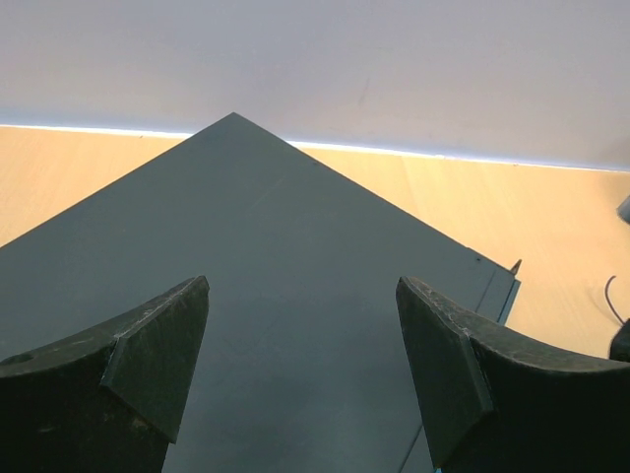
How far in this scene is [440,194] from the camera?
0.404 m

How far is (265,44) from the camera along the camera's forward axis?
1.131ft

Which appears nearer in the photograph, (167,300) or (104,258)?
(167,300)

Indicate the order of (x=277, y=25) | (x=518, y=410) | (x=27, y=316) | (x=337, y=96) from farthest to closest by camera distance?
(x=337, y=96) > (x=277, y=25) > (x=27, y=316) > (x=518, y=410)

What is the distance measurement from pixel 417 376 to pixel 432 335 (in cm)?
2.4

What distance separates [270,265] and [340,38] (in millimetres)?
218

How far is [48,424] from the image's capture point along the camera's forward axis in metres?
0.063

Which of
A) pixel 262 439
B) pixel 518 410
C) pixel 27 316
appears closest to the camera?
pixel 518 410

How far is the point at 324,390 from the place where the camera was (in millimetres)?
218

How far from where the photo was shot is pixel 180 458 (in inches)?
7.48

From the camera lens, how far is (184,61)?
35.2 centimetres

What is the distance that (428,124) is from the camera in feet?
1.384

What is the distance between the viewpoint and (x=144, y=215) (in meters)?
0.281

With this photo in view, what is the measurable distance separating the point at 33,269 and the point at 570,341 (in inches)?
15.69

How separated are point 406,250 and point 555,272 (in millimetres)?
171

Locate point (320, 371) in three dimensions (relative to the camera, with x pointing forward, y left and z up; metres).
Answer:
(0.225, -0.002, -0.076)

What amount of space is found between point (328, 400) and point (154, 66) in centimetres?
32.6

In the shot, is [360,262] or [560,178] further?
[560,178]

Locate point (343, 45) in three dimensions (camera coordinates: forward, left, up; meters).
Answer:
(0.350, -0.023, 0.179)

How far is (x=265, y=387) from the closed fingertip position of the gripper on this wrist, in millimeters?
97

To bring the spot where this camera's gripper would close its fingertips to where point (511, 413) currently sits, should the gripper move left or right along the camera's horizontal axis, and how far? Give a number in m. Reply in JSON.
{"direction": "right", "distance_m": 0.038}

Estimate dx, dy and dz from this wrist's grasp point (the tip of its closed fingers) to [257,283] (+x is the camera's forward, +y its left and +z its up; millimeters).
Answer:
(110, 35, -12)

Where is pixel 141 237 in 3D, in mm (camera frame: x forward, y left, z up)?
(268, 124, 3)

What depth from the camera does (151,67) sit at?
1.159 ft

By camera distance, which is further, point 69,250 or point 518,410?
point 69,250

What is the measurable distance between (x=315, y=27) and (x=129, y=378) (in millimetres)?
330

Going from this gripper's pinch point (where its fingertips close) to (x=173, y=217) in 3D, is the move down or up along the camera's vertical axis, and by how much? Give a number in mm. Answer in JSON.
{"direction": "up", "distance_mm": 34}
